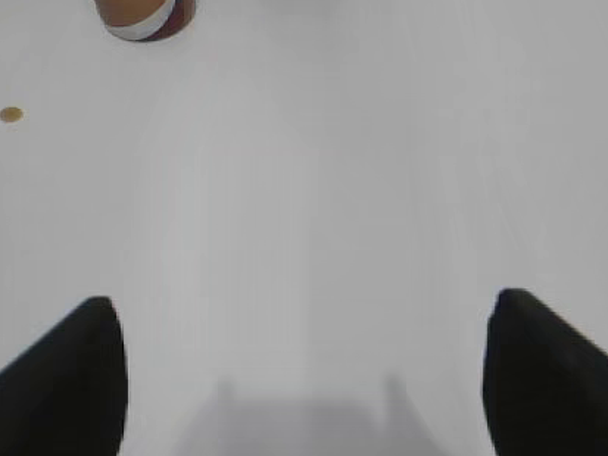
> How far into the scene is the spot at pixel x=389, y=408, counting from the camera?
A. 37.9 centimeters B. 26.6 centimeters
B.
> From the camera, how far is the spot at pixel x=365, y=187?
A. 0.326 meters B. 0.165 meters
A.
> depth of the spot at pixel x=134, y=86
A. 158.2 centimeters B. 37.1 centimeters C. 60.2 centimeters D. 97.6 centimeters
B.
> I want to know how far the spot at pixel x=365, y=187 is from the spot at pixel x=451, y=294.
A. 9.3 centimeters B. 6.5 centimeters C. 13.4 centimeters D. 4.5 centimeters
B.
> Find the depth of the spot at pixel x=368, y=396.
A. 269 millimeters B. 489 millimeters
A.
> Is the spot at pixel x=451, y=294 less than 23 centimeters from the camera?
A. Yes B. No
B.
